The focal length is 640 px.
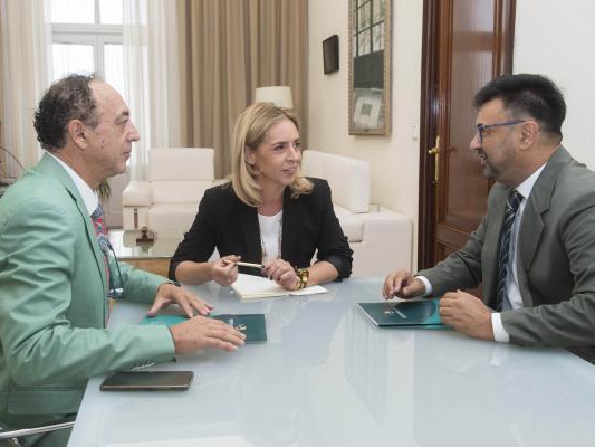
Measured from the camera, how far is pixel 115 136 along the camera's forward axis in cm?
159

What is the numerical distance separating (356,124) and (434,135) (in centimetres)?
145

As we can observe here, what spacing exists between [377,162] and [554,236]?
12.1 ft

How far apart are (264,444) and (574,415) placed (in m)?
0.51

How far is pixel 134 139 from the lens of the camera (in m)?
1.72

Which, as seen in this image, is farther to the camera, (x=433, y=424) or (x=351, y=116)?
(x=351, y=116)

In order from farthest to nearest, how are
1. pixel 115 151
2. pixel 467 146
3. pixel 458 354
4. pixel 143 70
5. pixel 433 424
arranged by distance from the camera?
pixel 143 70, pixel 467 146, pixel 115 151, pixel 458 354, pixel 433 424

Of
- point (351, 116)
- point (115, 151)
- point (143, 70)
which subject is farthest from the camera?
point (143, 70)

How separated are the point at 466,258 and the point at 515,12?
159cm

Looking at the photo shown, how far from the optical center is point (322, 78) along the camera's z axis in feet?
22.8

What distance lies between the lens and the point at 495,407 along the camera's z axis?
1071 mm

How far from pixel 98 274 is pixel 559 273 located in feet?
3.61

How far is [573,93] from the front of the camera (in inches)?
98.5

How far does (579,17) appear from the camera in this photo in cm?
246

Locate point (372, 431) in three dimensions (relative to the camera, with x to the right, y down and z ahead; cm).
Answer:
(12, 32, 99)

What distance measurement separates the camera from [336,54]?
6.14 m

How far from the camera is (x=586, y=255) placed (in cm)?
145

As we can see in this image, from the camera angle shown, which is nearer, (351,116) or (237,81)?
(351,116)

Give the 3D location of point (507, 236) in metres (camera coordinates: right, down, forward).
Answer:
(0.57, 0.03, 1.74)

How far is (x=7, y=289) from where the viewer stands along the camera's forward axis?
121cm

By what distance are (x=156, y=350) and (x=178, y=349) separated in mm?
48

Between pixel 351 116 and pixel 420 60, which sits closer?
pixel 420 60

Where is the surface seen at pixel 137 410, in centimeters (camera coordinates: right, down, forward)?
(-27, 31, 107)
